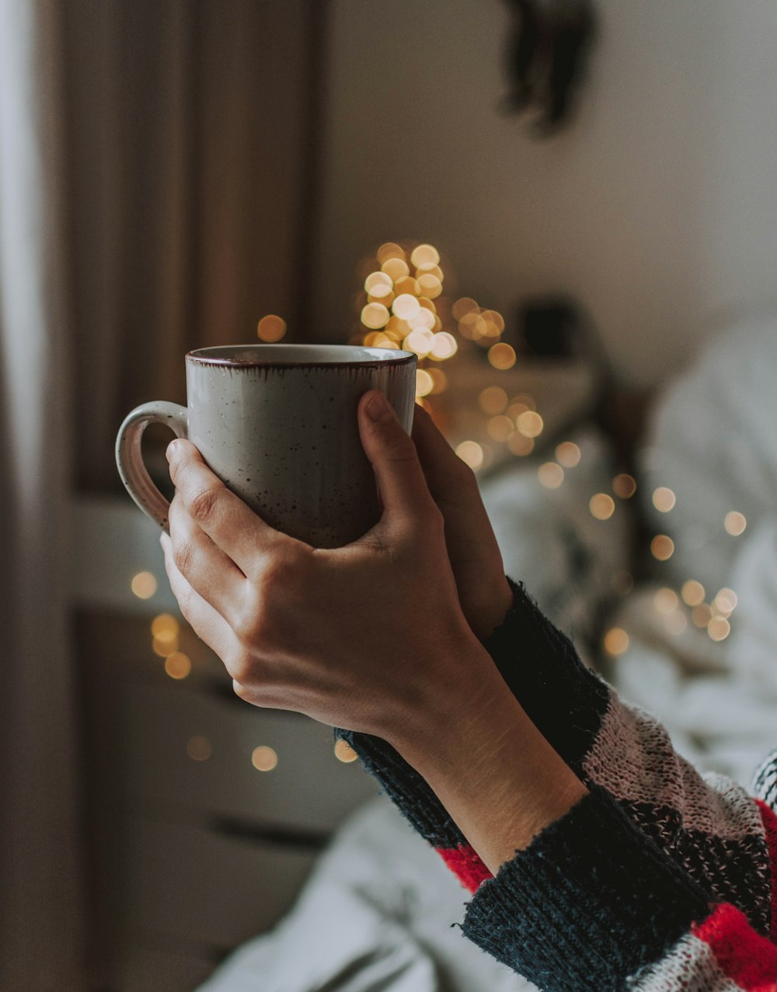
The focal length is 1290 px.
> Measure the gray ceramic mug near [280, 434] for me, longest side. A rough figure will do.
115 mm
